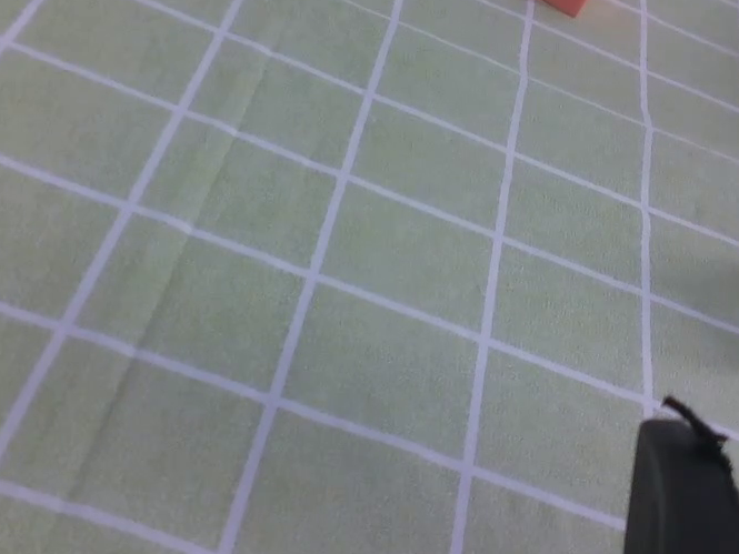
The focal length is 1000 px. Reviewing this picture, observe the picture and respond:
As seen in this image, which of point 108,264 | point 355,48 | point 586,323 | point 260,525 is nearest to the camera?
point 260,525

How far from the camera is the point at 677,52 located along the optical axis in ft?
1.358

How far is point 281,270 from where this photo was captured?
272mm

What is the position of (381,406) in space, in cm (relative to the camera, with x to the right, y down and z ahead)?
(0.3, 3.3, 25.5)

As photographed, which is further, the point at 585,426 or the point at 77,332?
the point at 585,426

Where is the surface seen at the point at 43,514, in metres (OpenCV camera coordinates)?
(-0.067, 0.049, 0.211)

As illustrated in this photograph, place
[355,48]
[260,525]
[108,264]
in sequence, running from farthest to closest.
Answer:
[355,48], [108,264], [260,525]

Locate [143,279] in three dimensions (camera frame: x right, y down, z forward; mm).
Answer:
(-57, 0, 255)

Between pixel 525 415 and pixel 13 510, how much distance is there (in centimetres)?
12.8

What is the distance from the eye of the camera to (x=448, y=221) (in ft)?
0.999

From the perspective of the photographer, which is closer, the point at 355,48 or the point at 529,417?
the point at 529,417

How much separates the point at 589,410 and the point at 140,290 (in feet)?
0.409

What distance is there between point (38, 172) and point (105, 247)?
2.9 centimetres

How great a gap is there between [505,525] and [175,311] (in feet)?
0.317

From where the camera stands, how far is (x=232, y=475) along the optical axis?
0.230m

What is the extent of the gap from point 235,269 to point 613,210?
137mm

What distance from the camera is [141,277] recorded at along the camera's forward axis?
256mm

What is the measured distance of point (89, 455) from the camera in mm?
222

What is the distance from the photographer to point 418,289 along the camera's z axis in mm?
283

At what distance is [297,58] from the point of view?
0.329 m

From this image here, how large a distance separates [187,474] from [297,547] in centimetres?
2.9

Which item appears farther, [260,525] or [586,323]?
[586,323]

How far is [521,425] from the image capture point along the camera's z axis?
0.870 ft
